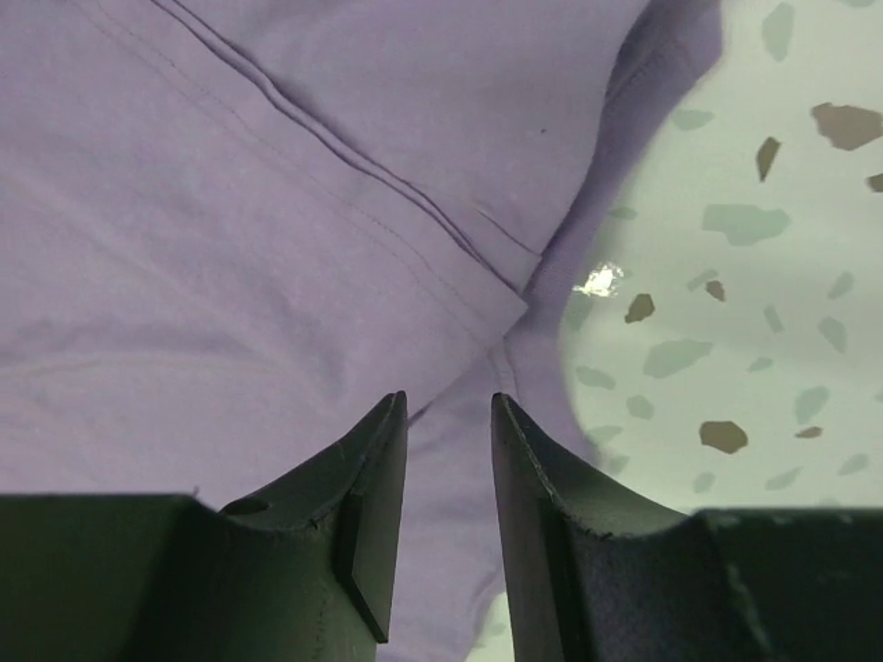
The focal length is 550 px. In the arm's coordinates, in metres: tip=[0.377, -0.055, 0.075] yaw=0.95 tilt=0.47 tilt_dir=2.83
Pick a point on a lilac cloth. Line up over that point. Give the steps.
Lilac cloth: pixel (283, 213)
Where the gripper would land: (466, 345)
Error right in the image ≈ -0.070 m
Error up in the image ≈ 0.038 m
Image right, in the arm's axes = (cos(yaw), sin(yaw)) = (cos(0.95), sin(0.95)) = (0.582, 0.813)
Image up, in the arm's axes = (-sin(yaw), cos(yaw)) = (-0.813, 0.582)
Move = error right × image right + error up × image up = -0.070 × (0.582, 0.813) + 0.038 × (-0.813, 0.582) = (-0.072, -0.035) m
New position = tip + move = (0.377, -0.055) + (-0.072, -0.035) = (0.305, -0.090) m
Distance to move = √((-0.072)² + (-0.035)²) = 0.080 m
Lined up before the move (within 0.02 m)? 0.080 ≥ 0.02, so no
